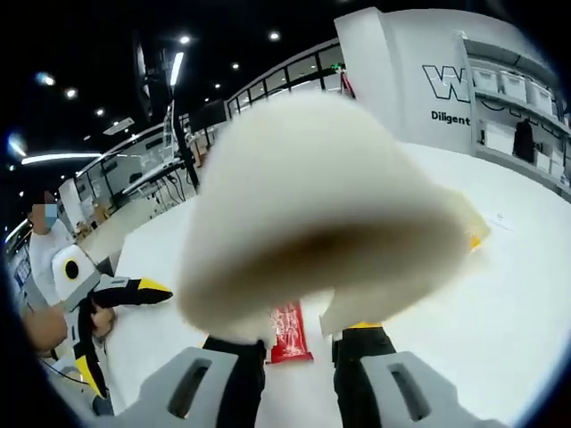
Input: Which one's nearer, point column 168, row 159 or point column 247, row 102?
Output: Point column 168, row 159.
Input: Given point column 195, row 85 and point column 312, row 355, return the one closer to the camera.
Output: Point column 312, row 355.
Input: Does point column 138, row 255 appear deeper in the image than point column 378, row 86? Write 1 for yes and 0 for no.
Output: 0
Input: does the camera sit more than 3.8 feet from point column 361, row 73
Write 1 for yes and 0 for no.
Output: 1
